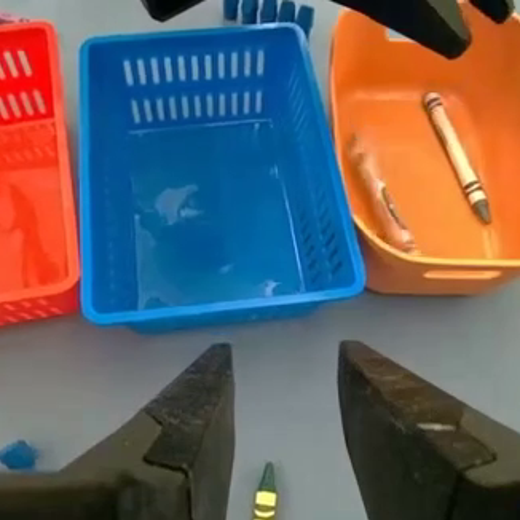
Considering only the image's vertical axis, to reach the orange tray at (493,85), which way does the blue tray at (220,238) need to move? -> Up.
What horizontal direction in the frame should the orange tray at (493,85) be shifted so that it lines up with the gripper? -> Left.
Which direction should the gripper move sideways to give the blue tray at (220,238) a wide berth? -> Right.
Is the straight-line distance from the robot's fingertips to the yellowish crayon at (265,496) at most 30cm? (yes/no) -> Yes.
